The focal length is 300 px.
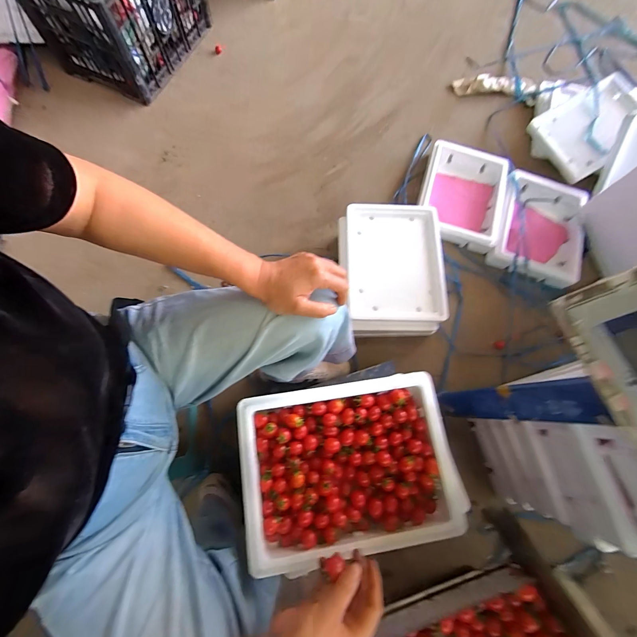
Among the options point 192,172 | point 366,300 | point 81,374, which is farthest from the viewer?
point 192,172

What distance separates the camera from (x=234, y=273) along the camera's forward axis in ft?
1.26

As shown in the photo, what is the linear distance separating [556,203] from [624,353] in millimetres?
983

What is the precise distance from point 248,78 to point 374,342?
109.0cm

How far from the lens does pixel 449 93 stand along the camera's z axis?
1.15m

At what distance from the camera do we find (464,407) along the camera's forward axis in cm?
63.8

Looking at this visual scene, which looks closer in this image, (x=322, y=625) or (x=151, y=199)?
(x=322, y=625)

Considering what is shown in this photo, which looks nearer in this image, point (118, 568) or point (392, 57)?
point (118, 568)

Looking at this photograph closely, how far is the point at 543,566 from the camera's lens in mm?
389

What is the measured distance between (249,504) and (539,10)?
6.879ft

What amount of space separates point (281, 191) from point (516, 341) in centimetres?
87.5

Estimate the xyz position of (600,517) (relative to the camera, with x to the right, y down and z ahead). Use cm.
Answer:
(46.2, 32.7, 49.5)

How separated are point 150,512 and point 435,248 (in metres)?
0.86

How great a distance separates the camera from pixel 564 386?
385mm

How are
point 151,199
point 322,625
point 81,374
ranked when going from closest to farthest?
point 81,374 < point 322,625 < point 151,199

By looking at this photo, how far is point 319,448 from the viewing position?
20.53 inches

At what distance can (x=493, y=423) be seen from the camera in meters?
0.70

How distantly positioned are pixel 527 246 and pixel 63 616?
1295mm

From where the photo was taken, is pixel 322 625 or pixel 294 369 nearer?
pixel 322 625

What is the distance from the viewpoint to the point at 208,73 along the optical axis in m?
1.14

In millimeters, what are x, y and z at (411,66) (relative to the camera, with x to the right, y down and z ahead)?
(370, -1000, 1197)

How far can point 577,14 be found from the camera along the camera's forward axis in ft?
4.31

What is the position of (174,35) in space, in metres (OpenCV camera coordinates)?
(-0.505, -0.995, 1.059)
